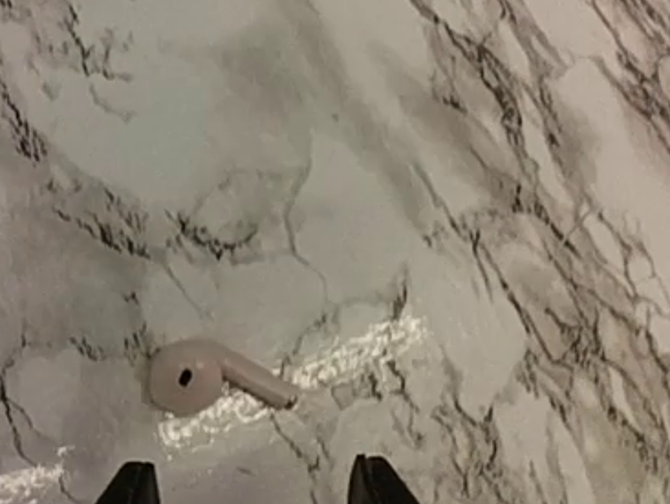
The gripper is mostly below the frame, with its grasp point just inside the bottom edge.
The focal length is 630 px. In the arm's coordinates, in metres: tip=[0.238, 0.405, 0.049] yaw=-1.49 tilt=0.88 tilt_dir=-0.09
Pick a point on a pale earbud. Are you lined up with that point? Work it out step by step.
Pale earbud: pixel (189, 372)
Spot straight below the gripper: (219, 476)
Error right in the image ≈ -0.007 m
Error up in the image ≈ 0.024 m
Image right, in the arm's axes = (cos(yaw), sin(yaw)) = (cos(-1.49), sin(-1.49)) = (0.081, -0.997)
Image up, in the arm's axes = (-sin(yaw), cos(yaw)) = (0.997, 0.081)
Move = error right × image right + error up × image up = -0.007 × (0.081, -0.997) + 0.024 × (0.997, 0.081) = (0.023, 0.009) m
New position = tip + move = (0.238, 0.405) + (0.023, 0.009) = (0.261, 0.414) m
Distance to move = √(0.023² + 0.009²) = 0.025 m
Lined up (within 0.02 m)? 0.025 ≥ 0.02, so no
